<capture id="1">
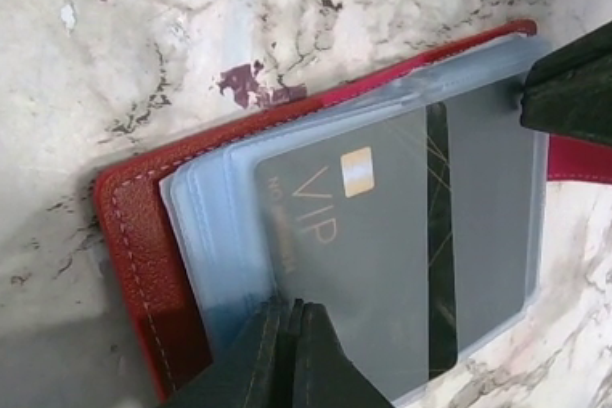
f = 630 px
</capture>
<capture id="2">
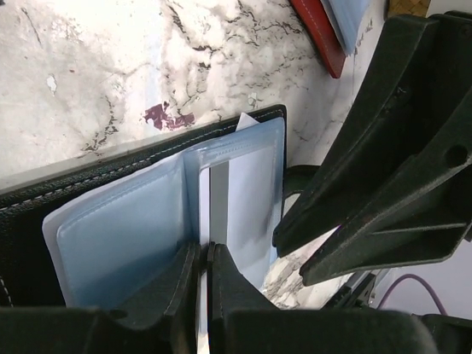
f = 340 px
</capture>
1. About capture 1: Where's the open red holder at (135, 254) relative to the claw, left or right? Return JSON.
{"value": "left"}
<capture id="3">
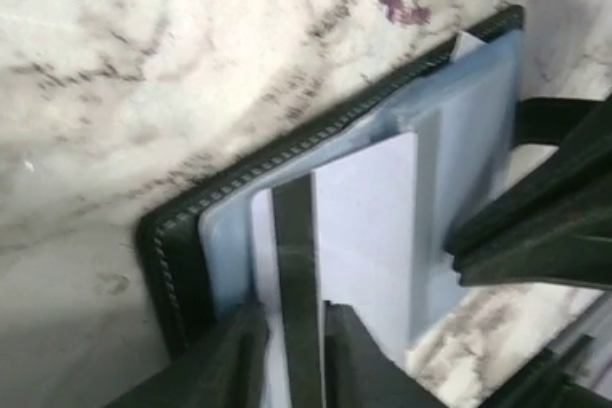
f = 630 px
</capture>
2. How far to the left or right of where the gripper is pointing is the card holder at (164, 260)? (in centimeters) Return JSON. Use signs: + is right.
{"right_cm": -2.4}
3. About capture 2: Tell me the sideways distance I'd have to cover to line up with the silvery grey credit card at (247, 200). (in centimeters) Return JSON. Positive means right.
{"right_cm": 2.0}
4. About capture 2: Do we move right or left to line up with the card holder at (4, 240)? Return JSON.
{"value": "left"}
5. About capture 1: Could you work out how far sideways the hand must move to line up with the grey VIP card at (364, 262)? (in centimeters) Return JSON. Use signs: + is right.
{"right_cm": 1.8}
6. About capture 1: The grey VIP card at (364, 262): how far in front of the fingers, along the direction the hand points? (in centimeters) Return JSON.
{"value_cm": 1.8}
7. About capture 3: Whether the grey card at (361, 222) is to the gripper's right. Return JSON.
{"value": true}
